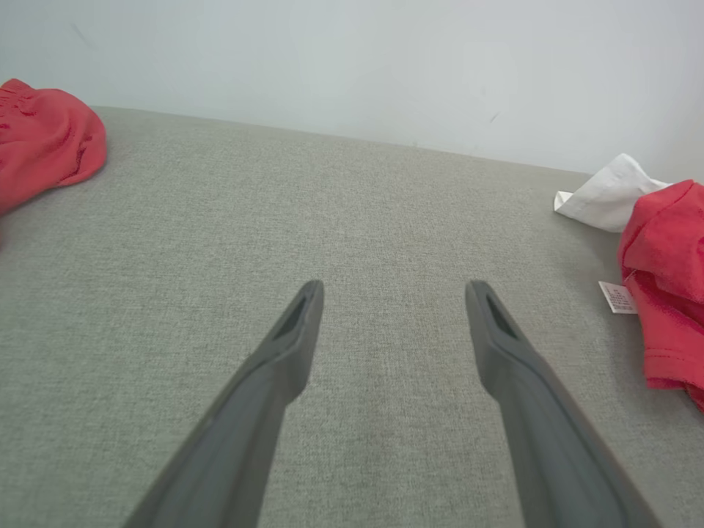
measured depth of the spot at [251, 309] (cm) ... 20
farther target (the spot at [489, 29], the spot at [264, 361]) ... spot at [489, 29]
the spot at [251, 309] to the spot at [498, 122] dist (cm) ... 53
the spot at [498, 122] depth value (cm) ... 56
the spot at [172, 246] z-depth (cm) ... 22
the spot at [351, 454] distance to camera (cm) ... 16
